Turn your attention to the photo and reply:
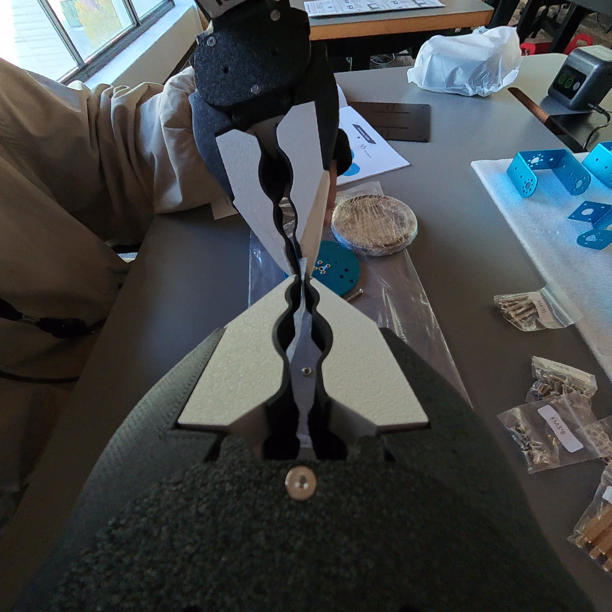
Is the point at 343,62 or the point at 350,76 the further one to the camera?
the point at 343,62

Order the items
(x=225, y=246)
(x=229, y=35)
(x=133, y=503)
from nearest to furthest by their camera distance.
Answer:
(x=133, y=503) → (x=229, y=35) → (x=225, y=246)

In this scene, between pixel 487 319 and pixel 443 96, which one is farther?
pixel 443 96

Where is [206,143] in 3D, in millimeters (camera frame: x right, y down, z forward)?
(-62, -101, 160)

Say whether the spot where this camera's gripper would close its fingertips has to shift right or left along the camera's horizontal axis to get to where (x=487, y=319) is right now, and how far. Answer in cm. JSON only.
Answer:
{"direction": "right", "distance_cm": 16.5}

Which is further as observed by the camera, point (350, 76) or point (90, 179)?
point (350, 76)

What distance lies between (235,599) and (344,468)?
25 mm

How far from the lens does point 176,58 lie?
2.860 metres

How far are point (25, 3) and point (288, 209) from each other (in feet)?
9.335

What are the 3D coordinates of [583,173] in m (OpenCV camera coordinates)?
(0.314, -0.150, 0.290)

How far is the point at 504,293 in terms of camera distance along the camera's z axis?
0.245 m

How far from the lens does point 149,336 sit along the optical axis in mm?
248

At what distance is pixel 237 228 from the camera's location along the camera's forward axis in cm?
32.3

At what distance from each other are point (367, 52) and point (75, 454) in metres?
1.228

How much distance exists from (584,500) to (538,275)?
186mm

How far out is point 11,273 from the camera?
0.841 feet

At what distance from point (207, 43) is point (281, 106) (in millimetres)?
58

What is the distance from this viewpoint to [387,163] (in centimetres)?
37.4

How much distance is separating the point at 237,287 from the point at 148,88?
0.251 metres

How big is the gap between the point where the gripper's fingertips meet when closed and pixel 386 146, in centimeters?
35.9

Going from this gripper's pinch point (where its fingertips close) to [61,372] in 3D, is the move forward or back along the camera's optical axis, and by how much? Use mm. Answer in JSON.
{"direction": "forward", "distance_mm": 163}

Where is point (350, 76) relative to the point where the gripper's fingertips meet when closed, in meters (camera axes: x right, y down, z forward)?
(0.096, -0.481, 0.404)

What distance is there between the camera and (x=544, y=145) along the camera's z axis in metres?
0.371

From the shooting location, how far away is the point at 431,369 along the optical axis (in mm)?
79

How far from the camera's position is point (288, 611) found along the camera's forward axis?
1.43 inches

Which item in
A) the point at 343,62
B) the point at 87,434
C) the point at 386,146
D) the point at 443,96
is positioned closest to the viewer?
the point at 87,434

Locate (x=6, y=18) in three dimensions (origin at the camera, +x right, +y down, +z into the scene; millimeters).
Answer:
(-1789, -1717, 1534)
